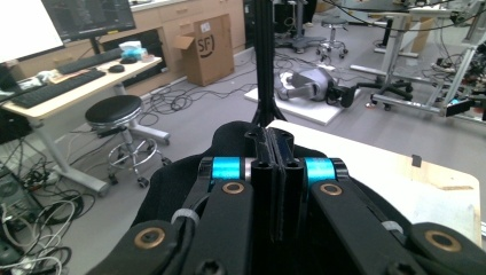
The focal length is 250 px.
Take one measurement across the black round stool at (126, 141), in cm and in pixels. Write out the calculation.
Real span ~ 56.8 cm
Edge pixels: (107, 99), (146, 184)
Span in the image = sqrt((146 - 107)**2 + (184 - 99)**2) = 94 px
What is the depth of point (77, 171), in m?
1.62
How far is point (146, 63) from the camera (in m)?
1.55
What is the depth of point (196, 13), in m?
2.81
